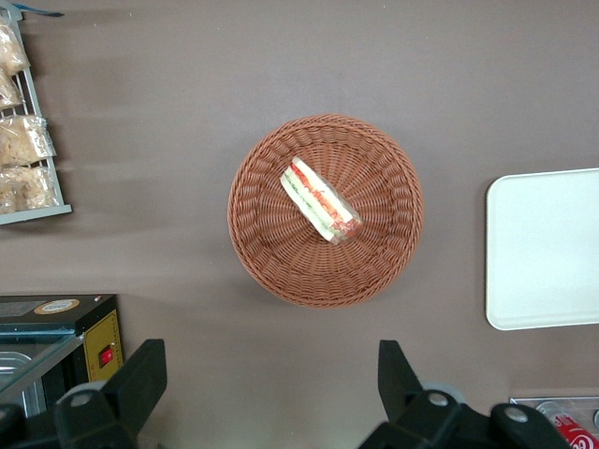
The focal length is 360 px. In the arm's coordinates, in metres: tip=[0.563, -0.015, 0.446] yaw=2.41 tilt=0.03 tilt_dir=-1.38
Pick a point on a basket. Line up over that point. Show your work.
Basket: at (309, 271)
Spot straight below the gripper: (300, 223)
Offset right in the image: about 0.013 m
Offset up in the image: about -0.081 m
Image right, in the arm's axes = (cos(yaw), sin(yaw)) = (cos(2.41), sin(2.41)) = (-0.744, 0.668)
Image up, in the arm's axes = (-sin(yaw), cos(yaw)) = (-0.668, -0.744)
Move = offset right * image right + offset up * image up = 0.013 * (-0.744, 0.668) + (-0.081) * (-0.668, -0.744) = (0.044, 0.069) m
Target = tip + move = (0.563, -0.015) + (0.044, 0.069) = (0.607, 0.054) m
Length of the move = sqrt(0.044^2 + 0.069^2) = 0.082 m
Lined up before the move (within 0.02 m)? 0.082 >= 0.02, so no
